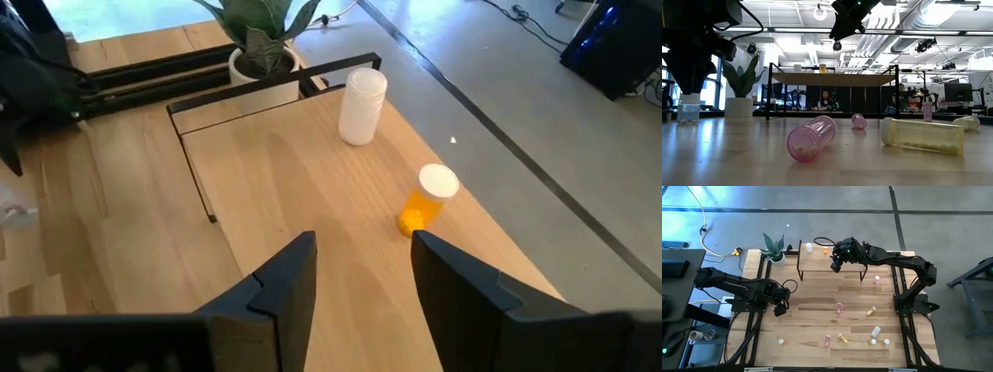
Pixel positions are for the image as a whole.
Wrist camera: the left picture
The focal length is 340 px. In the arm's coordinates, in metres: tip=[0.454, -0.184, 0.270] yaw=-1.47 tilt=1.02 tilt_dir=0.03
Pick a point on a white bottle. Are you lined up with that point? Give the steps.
White bottle: at (363, 106)
Spot straight below the gripper: (332, 337)
Offset right in the image: about 0.017 m
Offset up in the image: about 0.163 m
Image right, in the arm's axes = (cos(yaw), sin(yaw)) = (cos(-1.47), sin(-1.47)) = (0.101, -0.995)
Image up, in the arm's axes = (-sin(yaw), cos(yaw)) = (0.995, 0.101)
Move = offset right * image right + offset up * image up = 0.017 * (0.101, -0.995) + 0.163 * (0.995, 0.101) = (0.164, 0.000) m
Target = tip + move = (0.454, -0.184) + (0.164, 0.000) = (0.618, -0.184) m
Length of the move = sqrt(0.164^2 + 0.000^2) = 0.164 m
Lined up (within 0.02 m)? 0.164 >= 0.02, so no
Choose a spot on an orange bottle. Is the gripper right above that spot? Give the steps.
Orange bottle: at (427, 200)
Spot straight below the gripper: (332, 337)
Offset right in the image: about 0.055 m
Offset up in the image: about 0.073 m
Image right, in the arm's axes = (cos(yaw), sin(yaw)) = (cos(-1.47), sin(-1.47)) = (0.101, -0.995)
Image up, in the arm's axes = (-sin(yaw), cos(yaw)) = (0.995, 0.101)
Move = offset right * image right + offset up * image up = 0.055 * (0.101, -0.995) + 0.073 * (0.995, 0.101) = (0.078, -0.047) m
Target = tip + move = (0.454, -0.184) + (0.078, -0.047) = (0.532, -0.231) m
Length of the move = sqrt(0.078^2 + (-0.047)^2) = 0.091 m
Lined up (within 0.02 m)? 0.091 >= 0.02, so no
